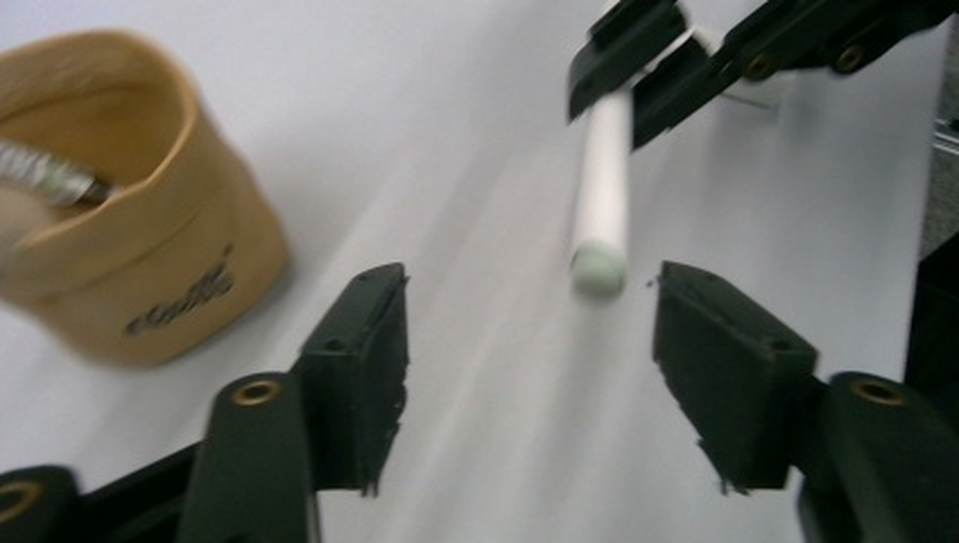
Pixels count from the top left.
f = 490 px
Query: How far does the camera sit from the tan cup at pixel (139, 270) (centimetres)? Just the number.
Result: 13.4
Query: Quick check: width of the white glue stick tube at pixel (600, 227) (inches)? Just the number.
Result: 0.5
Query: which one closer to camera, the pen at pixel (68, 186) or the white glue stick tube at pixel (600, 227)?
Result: white glue stick tube
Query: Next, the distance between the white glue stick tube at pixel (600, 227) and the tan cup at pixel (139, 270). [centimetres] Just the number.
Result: 12.4
